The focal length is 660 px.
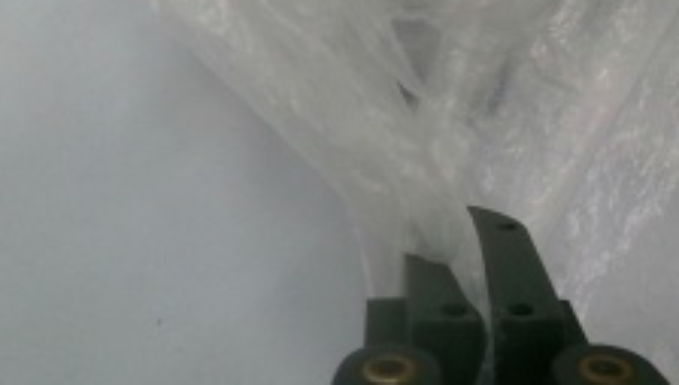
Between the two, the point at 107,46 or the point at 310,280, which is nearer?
the point at 310,280

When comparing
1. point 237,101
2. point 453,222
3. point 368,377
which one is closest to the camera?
point 368,377

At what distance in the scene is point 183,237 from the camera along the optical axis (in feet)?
0.41

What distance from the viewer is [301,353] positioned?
0.376 ft

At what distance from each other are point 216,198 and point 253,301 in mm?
22

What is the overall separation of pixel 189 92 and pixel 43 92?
0.04m

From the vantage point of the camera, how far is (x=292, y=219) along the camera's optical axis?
10.8 cm

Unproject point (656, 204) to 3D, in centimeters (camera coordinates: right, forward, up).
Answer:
(6.4, 12.7, -0.2)

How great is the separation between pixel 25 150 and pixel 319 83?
0.06 meters

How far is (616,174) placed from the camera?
0.13m

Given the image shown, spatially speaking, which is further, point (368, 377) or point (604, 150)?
point (604, 150)

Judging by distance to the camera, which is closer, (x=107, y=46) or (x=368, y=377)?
(x=368, y=377)

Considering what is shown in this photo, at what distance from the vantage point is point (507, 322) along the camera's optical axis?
7.7cm

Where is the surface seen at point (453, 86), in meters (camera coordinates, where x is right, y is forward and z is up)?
(0.023, 0.131, 0.021)

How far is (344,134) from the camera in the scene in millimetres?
115

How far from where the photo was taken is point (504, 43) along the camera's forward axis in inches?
5.57

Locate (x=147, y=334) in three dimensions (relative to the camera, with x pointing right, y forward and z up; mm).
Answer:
(-32, 114, -24)

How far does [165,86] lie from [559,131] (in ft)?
0.26

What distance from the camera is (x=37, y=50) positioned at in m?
0.15

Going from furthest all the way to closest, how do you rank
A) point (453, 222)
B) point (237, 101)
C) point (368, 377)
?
point (237, 101) > point (453, 222) > point (368, 377)

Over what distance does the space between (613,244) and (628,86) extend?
40 mm

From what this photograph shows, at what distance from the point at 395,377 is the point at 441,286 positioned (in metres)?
0.02

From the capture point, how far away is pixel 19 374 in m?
0.11
